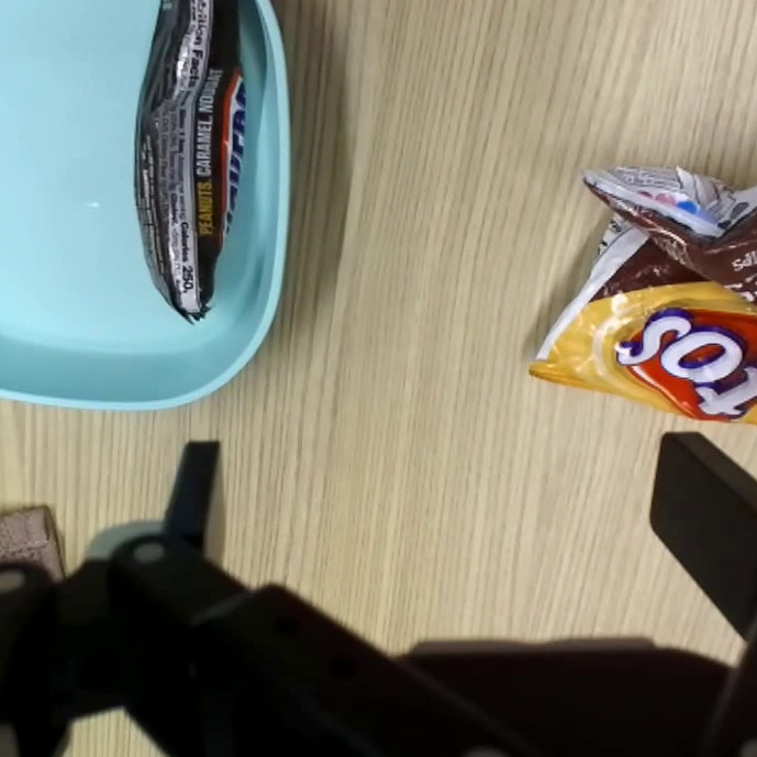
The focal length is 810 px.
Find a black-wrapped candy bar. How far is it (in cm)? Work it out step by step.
Pixel: (188, 178)
Edge pixels: (135, 154), (241, 158)
Apparent size = sqrt((241 - 135)**2 + (158 - 154)**2) = 106 px
True size ~ 3.7 cm
Distance from the camera = focal length * true size / apparent size = 810 * 3.7 / 106 = 28.3 cm
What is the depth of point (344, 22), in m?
0.292
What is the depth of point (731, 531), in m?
0.133
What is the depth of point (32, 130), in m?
0.331
